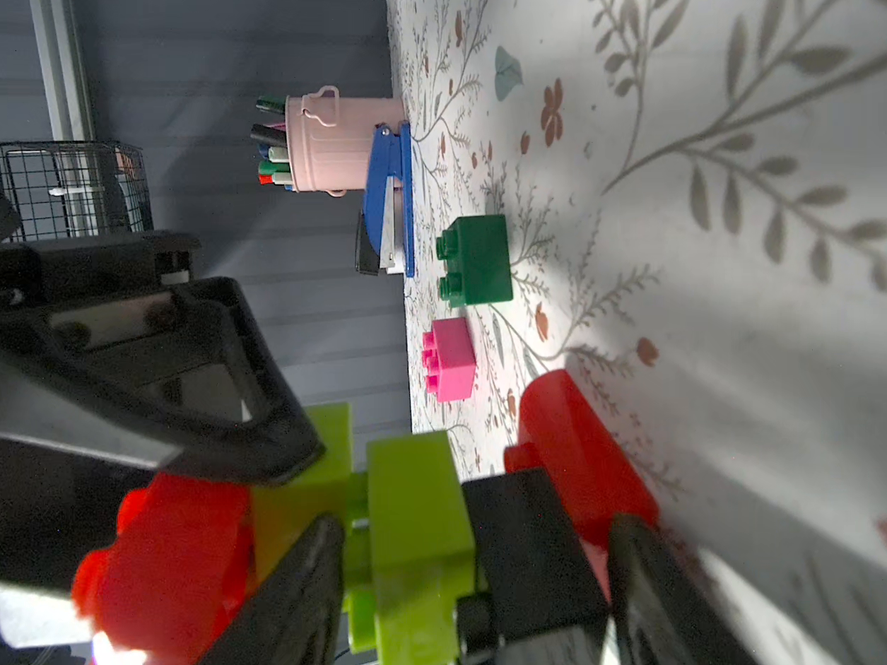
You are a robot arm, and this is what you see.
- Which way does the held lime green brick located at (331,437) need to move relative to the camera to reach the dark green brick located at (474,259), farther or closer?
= farther
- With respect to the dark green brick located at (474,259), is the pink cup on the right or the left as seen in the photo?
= left
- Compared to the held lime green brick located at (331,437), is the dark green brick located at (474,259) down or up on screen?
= up
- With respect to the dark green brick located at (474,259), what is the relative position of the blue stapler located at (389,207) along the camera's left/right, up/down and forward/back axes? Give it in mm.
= 88 left, 53 up, 281 forward
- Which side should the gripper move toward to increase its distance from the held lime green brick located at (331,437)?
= right
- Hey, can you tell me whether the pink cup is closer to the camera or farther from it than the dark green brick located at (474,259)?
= farther
